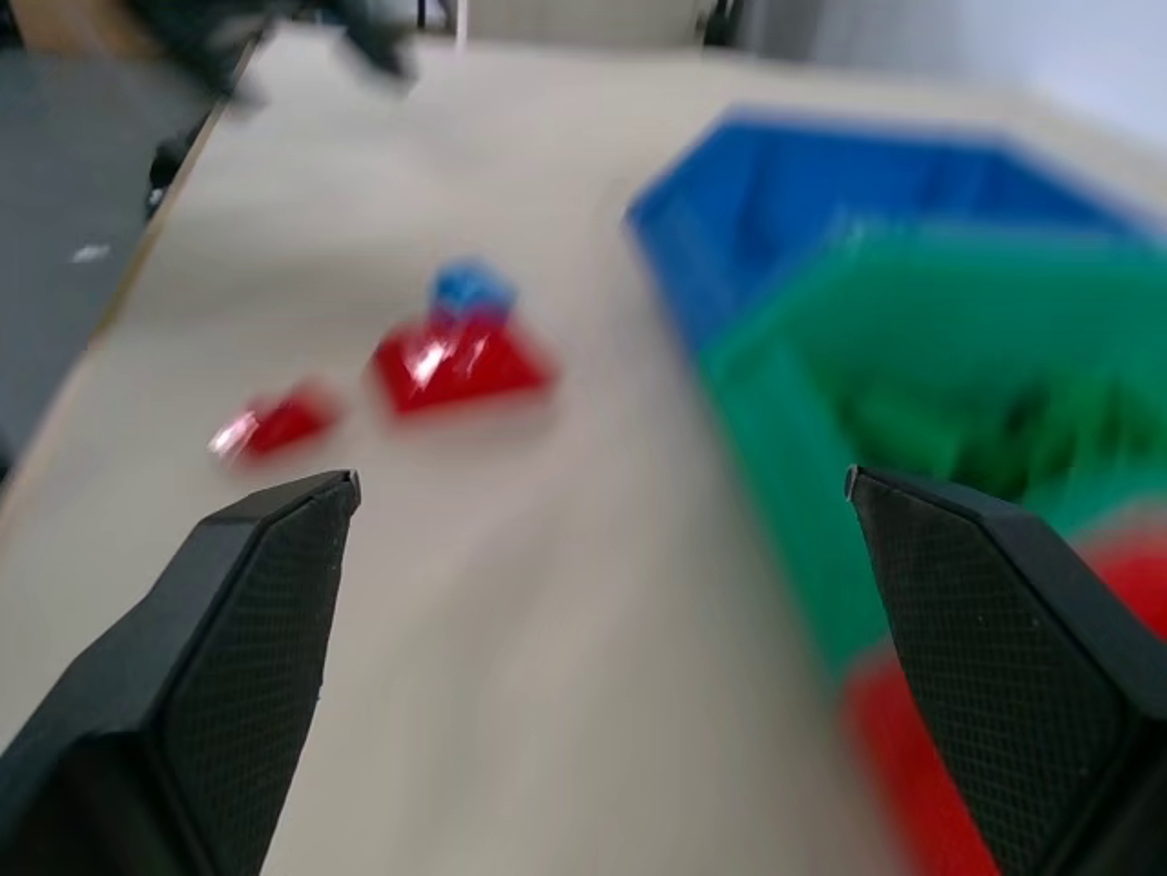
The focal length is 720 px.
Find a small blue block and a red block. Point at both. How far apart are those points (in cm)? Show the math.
Small blue block: pixel (467, 287), depth ~ 29.6 cm
Red block: pixel (440, 364), depth ~ 26.0 cm
Difference in the image plane ~ 3.5 cm
Depth difference = 29.6 - 26.0 = 3.6 cm
Distance = sqrt(difference in the image plane**2 + depth difference**2) = sqrt(3.5**2 + 3.6**2) = 5.0 cm
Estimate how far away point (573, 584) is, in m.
0.22
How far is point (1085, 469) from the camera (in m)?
0.23
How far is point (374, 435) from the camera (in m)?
0.26
